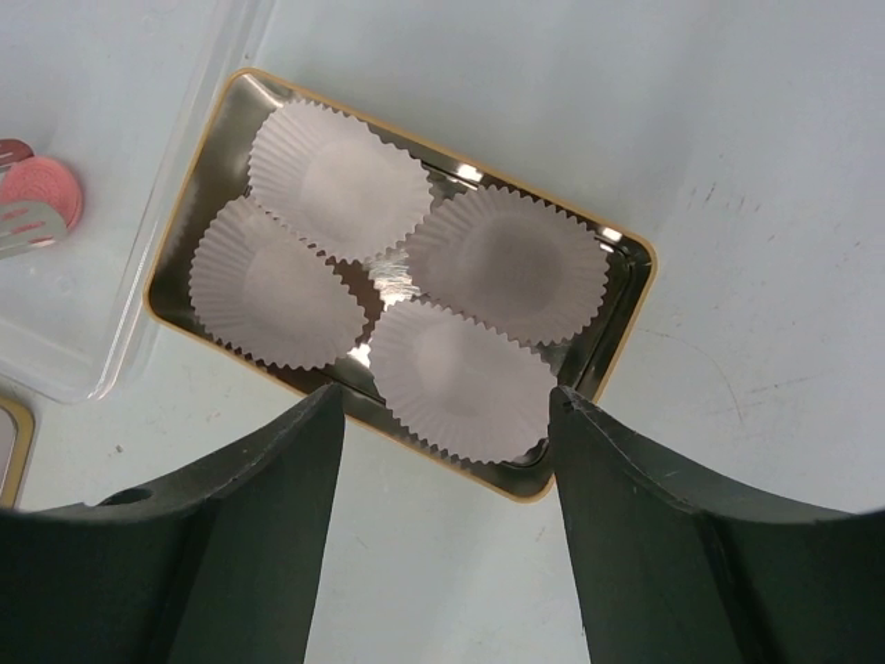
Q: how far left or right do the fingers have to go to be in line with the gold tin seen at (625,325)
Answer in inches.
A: 2.9 in right.
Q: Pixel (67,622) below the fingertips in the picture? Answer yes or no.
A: Yes.
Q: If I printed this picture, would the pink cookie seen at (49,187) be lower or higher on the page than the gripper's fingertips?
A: Higher.
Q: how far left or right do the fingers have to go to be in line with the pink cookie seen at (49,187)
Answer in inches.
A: 8.0 in left.
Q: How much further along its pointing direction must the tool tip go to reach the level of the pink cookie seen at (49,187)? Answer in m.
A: 0.150 m.
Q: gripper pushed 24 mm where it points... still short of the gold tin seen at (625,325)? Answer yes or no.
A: Yes.
